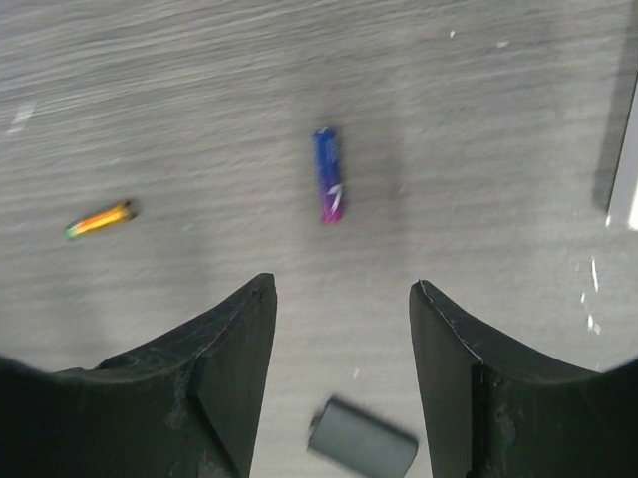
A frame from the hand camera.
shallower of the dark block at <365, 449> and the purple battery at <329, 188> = purple battery
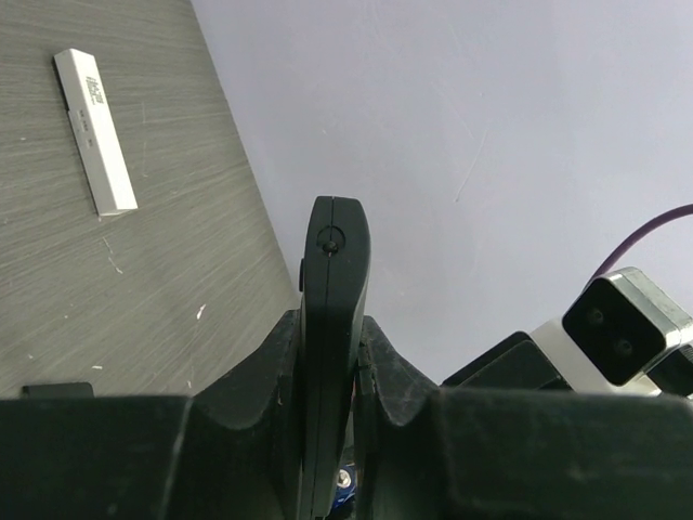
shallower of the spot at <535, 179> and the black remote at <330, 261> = black remote at <330, 261>
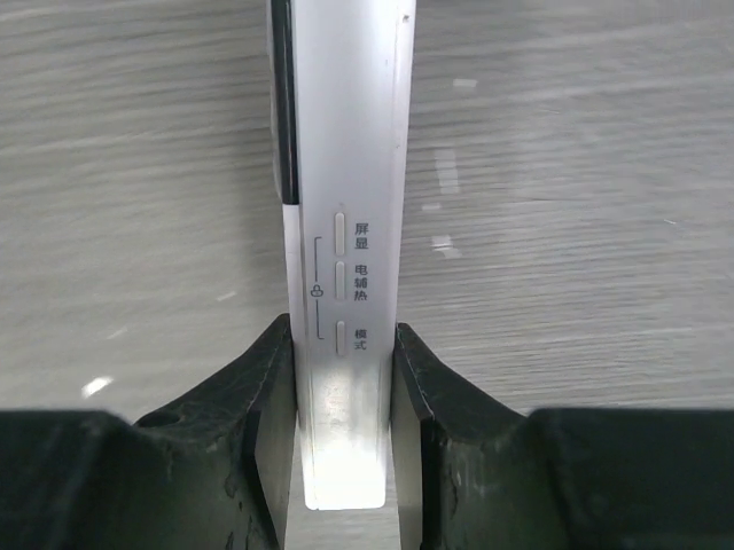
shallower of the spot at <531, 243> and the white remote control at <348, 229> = white remote control at <348, 229>
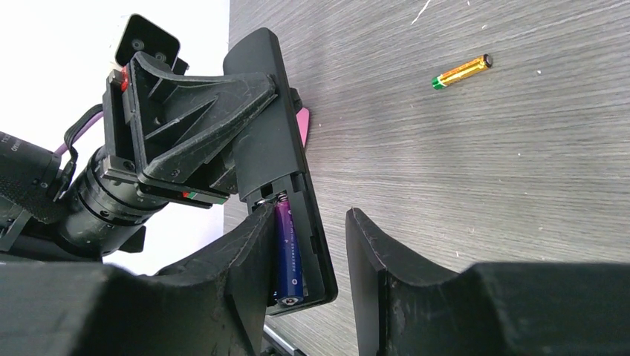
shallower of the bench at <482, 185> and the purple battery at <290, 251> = purple battery
